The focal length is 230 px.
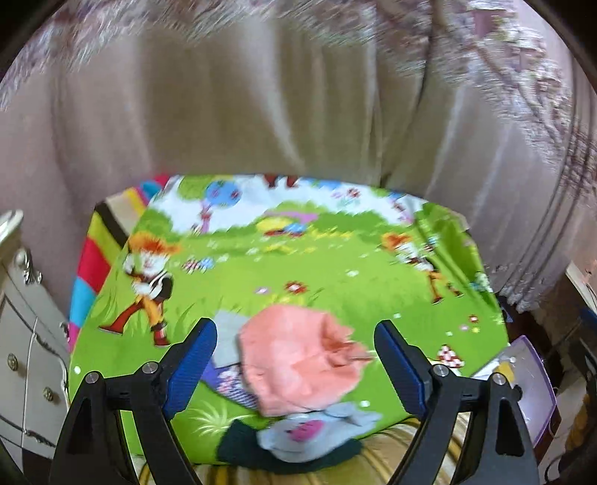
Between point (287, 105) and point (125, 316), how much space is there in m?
0.551

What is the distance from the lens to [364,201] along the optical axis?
2.280ft

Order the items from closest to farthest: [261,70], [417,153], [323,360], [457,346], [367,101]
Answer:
1. [323,360]
2. [457,346]
3. [261,70]
4. [367,101]
5. [417,153]

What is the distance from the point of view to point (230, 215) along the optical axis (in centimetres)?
57.0

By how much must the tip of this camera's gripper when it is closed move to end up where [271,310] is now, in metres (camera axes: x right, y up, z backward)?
(-0.027, -0.029, -0.142)

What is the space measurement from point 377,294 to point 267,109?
476 millimetres

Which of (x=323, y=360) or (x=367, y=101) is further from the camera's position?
(x=367, y=101)

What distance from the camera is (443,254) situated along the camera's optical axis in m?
0.535

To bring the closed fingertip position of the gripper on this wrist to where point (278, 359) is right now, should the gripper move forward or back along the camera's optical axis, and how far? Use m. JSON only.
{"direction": "forward", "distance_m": 0.099}

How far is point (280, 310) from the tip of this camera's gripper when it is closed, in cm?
15.3

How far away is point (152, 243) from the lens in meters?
0.425

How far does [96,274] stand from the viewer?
25.7 centimetres

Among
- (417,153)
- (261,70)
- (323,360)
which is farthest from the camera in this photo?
(417,153)

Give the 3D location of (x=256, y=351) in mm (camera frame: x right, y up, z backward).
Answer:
(-40, -99, -228)

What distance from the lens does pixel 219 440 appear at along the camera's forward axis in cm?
19.2

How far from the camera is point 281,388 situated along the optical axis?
0.212m

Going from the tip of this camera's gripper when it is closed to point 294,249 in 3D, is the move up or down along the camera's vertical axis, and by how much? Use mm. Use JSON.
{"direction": "up", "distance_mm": 52}

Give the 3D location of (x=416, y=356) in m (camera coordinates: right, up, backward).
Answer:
(0.049, -0.040, -0.078)

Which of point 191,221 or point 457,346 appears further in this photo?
point 191,221

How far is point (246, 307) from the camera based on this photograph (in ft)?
1.161

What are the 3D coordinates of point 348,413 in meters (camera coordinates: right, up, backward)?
(0.060, -0.173, -0.209)

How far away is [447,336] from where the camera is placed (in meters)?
0.343

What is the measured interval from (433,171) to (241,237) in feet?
2.125

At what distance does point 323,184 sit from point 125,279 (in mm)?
586

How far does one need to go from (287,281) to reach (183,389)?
34.4cm

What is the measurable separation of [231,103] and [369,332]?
54.6 centimetres

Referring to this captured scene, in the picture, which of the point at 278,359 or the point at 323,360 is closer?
the point at 278,359
